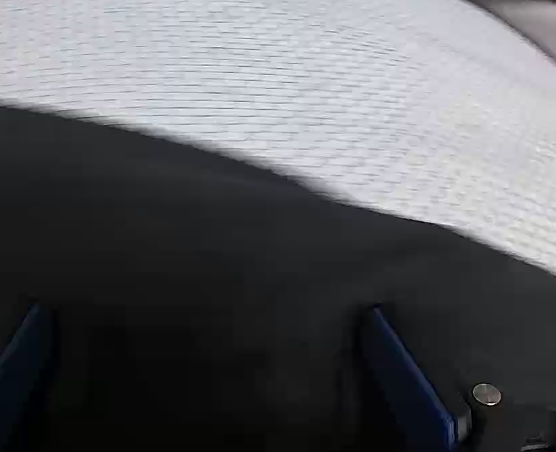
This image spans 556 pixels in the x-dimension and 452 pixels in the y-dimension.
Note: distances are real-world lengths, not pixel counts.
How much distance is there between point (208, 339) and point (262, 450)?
0.040 meters

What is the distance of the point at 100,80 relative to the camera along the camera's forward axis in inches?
6.40

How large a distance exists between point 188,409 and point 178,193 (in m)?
0.081

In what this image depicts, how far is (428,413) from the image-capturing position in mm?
84

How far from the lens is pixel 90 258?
0.133 m

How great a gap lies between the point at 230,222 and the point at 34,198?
0.076 m

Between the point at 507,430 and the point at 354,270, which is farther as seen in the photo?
the point at 354,270

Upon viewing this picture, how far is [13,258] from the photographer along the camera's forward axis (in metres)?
0.122

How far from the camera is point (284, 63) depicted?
196 millimetres

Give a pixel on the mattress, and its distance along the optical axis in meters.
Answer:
(190, 16), 0.199 meters

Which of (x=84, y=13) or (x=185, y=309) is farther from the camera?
(x=84, y=13)

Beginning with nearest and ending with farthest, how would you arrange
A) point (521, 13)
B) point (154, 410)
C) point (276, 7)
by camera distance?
1. point (154, 410)
2. point (276, 7)
3. point (521, 13)

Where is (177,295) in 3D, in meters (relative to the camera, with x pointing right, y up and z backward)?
(-0.033, -0.024, -0.135)

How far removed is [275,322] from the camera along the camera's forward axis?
0.452 ft

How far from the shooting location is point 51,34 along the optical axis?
6.72 inches

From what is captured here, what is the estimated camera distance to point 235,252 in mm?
149

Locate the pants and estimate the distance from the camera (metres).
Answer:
[122, 239], 0.140 metres

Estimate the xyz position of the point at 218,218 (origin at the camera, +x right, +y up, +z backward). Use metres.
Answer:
(-0.022, 0.003, -0.155)
